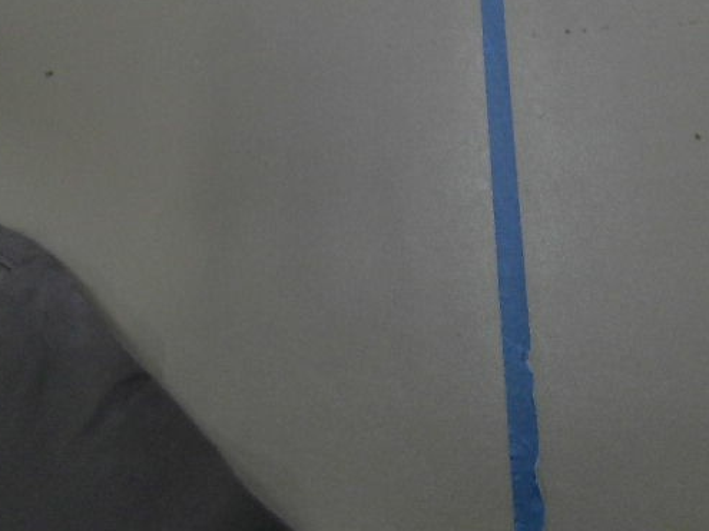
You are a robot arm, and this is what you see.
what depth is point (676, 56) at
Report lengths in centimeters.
28.8
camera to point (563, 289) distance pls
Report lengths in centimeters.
25.1
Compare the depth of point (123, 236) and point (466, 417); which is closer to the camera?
point (466, 417)
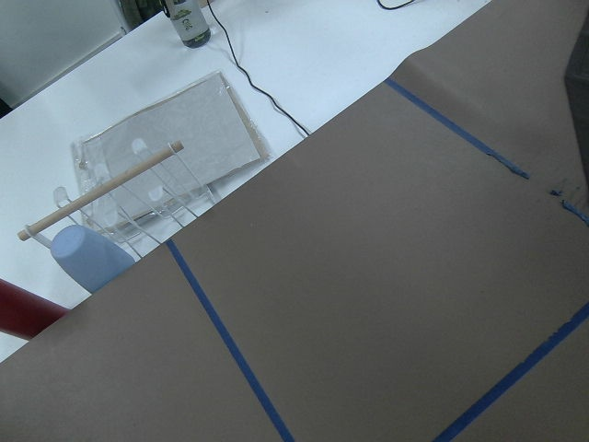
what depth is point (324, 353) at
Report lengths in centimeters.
48.1
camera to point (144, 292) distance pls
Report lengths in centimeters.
57.3
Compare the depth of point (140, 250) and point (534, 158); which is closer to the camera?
point (534, 158)
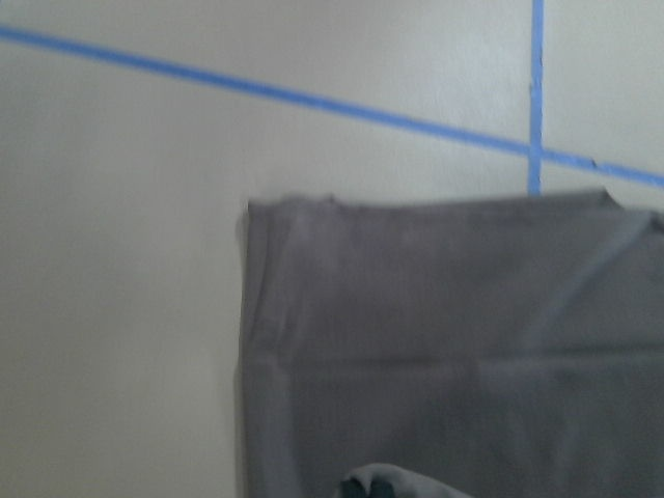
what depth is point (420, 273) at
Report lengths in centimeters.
33.0
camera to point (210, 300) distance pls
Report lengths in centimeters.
30.6
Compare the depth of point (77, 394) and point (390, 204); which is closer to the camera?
point (77, 394)
